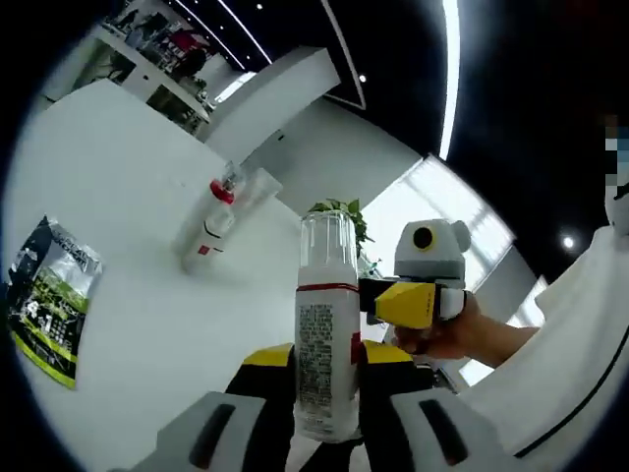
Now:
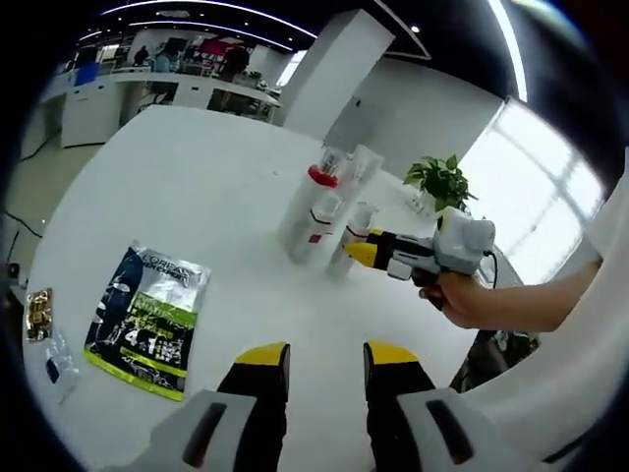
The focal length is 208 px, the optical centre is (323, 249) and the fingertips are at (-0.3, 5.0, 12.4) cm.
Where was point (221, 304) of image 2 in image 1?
[112, 297]
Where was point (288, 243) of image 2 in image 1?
[180, 251]
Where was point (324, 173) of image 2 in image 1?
[224, 189]
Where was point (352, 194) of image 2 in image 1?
[244, 213]
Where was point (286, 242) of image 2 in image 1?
[179, 250]
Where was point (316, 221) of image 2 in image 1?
[207, 233]
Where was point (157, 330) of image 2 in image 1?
[54, 309]
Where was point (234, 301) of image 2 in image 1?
[124, 296]
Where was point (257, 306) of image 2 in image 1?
[143, 305]
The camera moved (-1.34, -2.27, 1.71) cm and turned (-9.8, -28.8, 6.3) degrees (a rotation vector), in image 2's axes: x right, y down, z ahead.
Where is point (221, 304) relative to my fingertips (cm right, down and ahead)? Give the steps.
Match in image 1: (112, 297)
Lens distortion: too large to triangulate
Depth by eye ≈ 20.5 cm
Right of the camera ≈ -11.3 cm
Down from the camera ≈ 6.1 cm
Offset = (right, down, depth) - fingertips = (-11.3, 6.1, 20.5) - (-0.3, 5.0, 12.4) = (-11.0, 1.1, 8.1) cm
Between the fingers? no
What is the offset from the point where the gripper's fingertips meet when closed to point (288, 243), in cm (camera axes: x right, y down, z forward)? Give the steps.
Match in image 1: (180, 251)
Lens distortion: too large to triangulate
Depth by eye ≈ 31.5 cm
Right of the camera = (x - centre x) * depth / focal length = (288 - 323) * 31.5 / 208 = -5.3 cm
Down from the camera = (y - centre y) * depth / focal length = (243 - 249) * 31.5 / 208 = -0.9 cm
Offset = (right, down, depth) - fingertips = (-5.3, -0.9, 31.5) - (-0.3, 5.0, 12.4) = (-5.0, -5.9, 19.1) cm
Between the fingers? no
